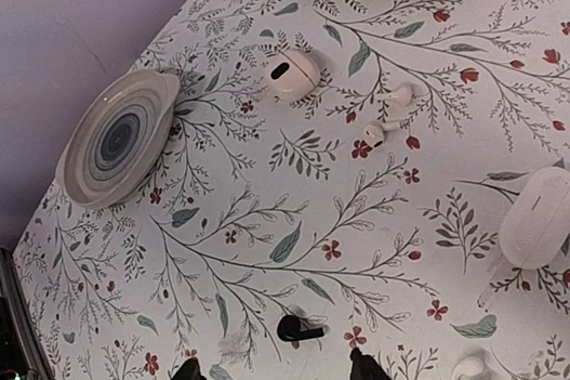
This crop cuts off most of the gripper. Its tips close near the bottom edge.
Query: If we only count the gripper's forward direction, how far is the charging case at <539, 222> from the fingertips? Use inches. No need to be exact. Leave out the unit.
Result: 3
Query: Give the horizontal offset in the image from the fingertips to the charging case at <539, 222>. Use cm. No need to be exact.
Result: 15 right
